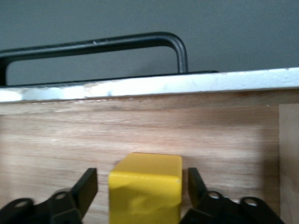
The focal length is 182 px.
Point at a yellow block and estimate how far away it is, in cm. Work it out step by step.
Position in the image: (145, 186)
Edges: (109, 188), (181, 188)
Span in pixels = 181 - 109 = 72 px
Actual span ~ 5.0 cm
Depth = focal length * actual span / span in pixels = 182 * 5.0 / 72 = 12.6 cm
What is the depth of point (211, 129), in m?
0.15
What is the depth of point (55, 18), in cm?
27.7
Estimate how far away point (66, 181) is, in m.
0.18
